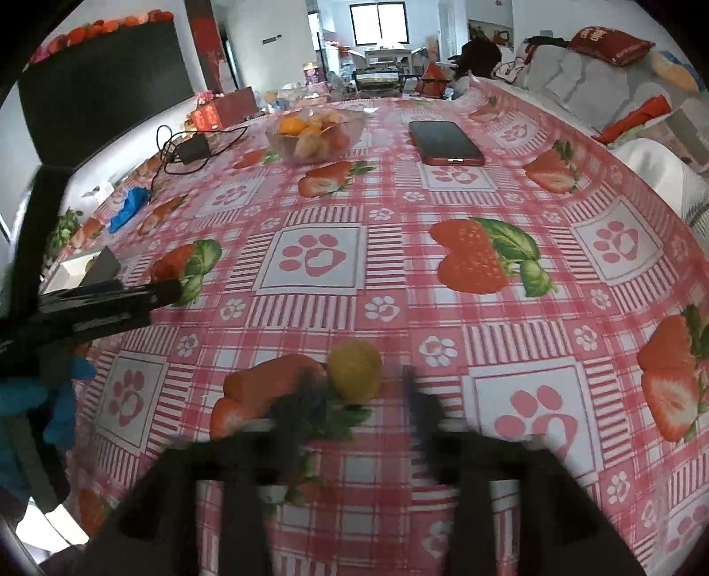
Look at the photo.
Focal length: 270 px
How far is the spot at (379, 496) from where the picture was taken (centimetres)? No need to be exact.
10 centimetres
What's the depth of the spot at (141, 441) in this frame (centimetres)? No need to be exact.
11 centimetres
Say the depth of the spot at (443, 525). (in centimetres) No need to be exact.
8 centimetres
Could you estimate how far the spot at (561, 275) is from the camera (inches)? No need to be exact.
6 inches
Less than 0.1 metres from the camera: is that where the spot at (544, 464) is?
yes
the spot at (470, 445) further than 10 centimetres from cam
no
